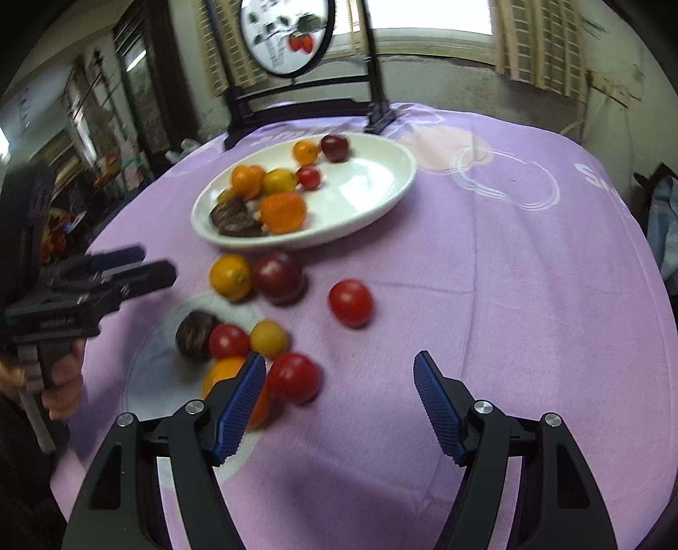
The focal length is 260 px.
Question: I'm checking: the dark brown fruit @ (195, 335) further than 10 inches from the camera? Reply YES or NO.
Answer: NO

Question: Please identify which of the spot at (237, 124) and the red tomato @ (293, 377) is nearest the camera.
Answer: red tomato @ (293, 377)

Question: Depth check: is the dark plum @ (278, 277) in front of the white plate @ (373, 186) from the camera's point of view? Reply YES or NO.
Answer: YES

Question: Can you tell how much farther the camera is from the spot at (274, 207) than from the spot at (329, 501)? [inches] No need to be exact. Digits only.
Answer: 4

